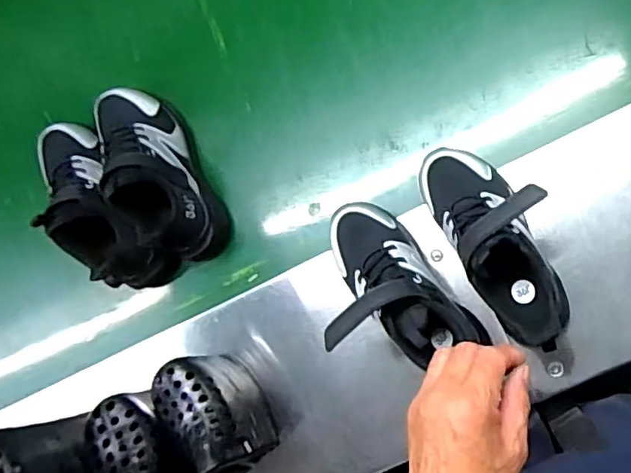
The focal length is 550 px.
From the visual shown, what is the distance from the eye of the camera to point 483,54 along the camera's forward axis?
1.935 feet

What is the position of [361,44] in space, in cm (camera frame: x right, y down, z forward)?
(5.6, -22.6, 64.1)

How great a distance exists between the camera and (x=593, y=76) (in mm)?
559

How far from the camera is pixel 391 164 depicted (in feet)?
2.076

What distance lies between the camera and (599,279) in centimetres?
52.9

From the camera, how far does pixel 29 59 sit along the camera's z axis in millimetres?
801

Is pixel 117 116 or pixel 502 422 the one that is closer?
pixel 502 422

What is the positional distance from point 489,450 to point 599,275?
27.1 cm

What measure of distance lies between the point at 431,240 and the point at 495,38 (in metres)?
0.239

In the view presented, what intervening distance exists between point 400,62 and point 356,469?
17.85 inches

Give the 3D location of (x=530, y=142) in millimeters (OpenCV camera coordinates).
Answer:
(242, -106, 585)

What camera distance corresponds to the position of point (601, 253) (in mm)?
529

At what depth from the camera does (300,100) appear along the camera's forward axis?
0.668 meters

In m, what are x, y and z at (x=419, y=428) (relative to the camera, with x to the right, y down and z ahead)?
(0.074, 0.132, 0.385)

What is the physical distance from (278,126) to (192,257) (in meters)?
0.189

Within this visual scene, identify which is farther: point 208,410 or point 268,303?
point 268,303

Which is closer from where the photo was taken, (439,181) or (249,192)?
(439,181)

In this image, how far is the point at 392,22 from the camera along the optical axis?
0.626 metres

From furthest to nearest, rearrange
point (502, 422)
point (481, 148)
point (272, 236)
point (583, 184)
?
1. point (272, 236)
2. point (481, 148)
3. point (583, 184)
4. point (502, 422)

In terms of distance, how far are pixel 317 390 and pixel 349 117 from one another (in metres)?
0.309

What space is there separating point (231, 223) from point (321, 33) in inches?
9.82

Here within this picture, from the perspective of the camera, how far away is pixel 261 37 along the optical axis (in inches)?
26.92

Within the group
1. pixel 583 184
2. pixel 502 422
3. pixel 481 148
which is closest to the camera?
pixel 502 422
